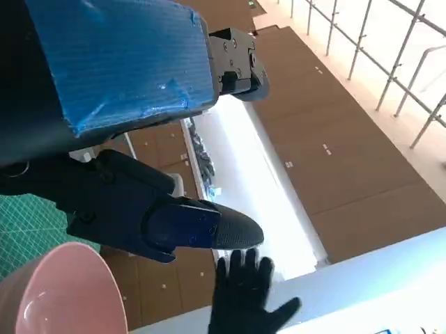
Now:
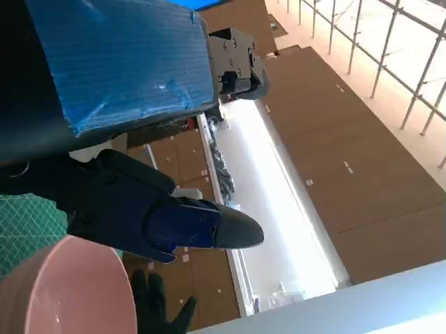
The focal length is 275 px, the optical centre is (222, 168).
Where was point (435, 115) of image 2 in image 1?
[408, 96]
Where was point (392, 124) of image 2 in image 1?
[368, 106]
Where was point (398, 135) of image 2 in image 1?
[375, 118]
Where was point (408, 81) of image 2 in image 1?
[383, 63]
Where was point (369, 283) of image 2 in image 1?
[348, 261]
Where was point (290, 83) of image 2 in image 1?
[269, 65]
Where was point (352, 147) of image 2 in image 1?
[330, 129]
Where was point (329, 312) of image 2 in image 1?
[310, 290]
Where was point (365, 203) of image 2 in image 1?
[343, 184]
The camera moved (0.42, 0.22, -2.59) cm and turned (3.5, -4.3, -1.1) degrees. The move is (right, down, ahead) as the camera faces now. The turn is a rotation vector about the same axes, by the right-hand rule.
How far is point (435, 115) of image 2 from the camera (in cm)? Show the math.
Same point in image 1: (408, 96)
Lens distortion: small
Corrected for the turn = (408, 96) rotated by (-3.5, 4.3, 1.1) degrees = (438, 114)
Parallax in x = 438 - 435 = 3 px, too small to triangulate
Depth by eye ≈ 259.4 cm
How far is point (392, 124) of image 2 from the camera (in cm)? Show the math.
Same point in image 1: (368, 106)
Lens distortion: small
Corrected for the turn = (368, 106) rotated by (-3.5, 4.3, 1.1) degrees = (395, 124)
Parallax in x = 395 - 392 = 3 px, too small to triangulate
Depth by eye ≈ 289.0 cm
